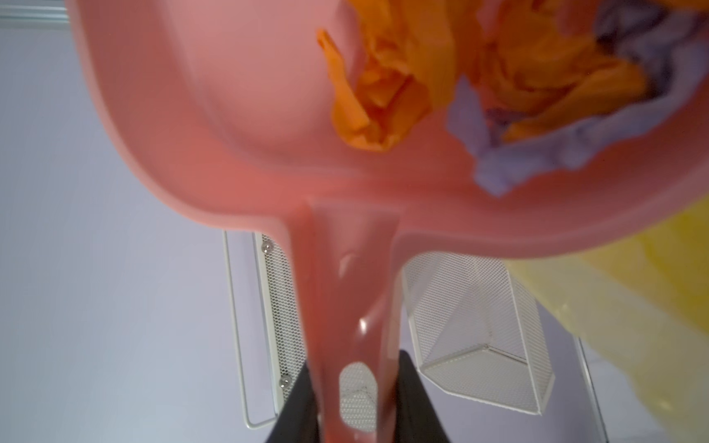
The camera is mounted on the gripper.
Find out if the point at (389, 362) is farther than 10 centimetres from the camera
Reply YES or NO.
NO
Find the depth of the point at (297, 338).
about 32.0 centimetres
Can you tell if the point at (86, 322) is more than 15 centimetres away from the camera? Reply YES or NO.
YES
